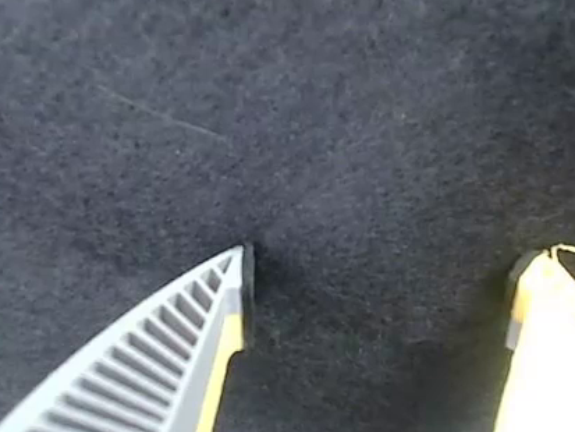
Pixel x=174, y=247 is how far from the camera? Round it. Say it as you would aloud.
fifteen centimetres
What's the distance between pixel x=442, y=70 and pixel x=31, y=127? Round it. Say it as you would aloud.
nine centimetres
Which is the more faraway one, pixel x=13, y=198 or pixel x=240, y=13?
pixel x=13, y=198
How long would a straight line from pixel x=174, y=247 to pixel x=49, y=80 be? Round it. Say it as you would aloud.
five centimetres
Can you measure pixel x=240, y=13 to pixel x=476, y=89? Round it. Say it as you would aloud.
five centimetres
distance camera pixel x=31, y=127
Round it. Say it as you would aloud.
fourteen centimetres
What is the distance between the camera and pixel x=442, y=70? Round it. Say it as you would aloud.
twelve centimetres
